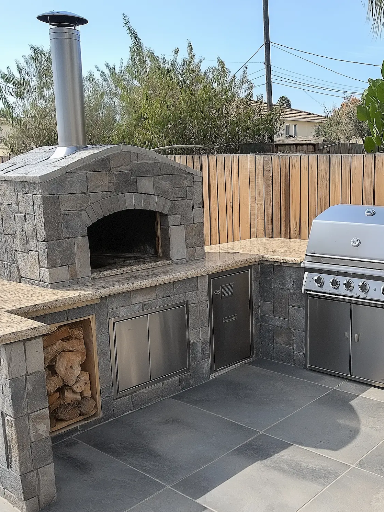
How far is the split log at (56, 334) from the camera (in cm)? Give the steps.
Endpoints: (42, 342), (69, 328)
True size ≈ 20.2 cm
Size in the image = √((69 - 42)² + (342 - 328)²) = 30 px
Focal length ≈ 530 px
Distance from the camera = focal length · true size / size in the image = 530 · 20.2 / 30 = 356.9 cm
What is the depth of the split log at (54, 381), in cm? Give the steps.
Endpoints: (47, 367), (49, 395)
True size ≈ 18.3 cm
Size in the image = √((49 - 47)² + (395 - 367)²) = 28 px
Distance from the camera = focal length · true size / size in the image = 530 · 18.3 / 28 = 346.4 cm
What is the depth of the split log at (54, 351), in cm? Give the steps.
Endpoints: (44, 362), (64, 343)
True size ≈ 18.3 cm
Size in the image = √((64 - 44)² + (362 - 343)²) = 28 px
Distance from the camera = focal length · true size / size in the image = 530 · 18.3 / 28 = 346.4 cm
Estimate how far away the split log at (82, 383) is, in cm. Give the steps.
Endpoints: (81, 370), (82, 395)
True size ≈ 17.5 cm
Size in the image = √((82 - 81)² + (395 - 370)²) = 25 px
Distance from the camera = focal length · true size / size in the image = 530 · 17.5 / 25 = 371.0 cm
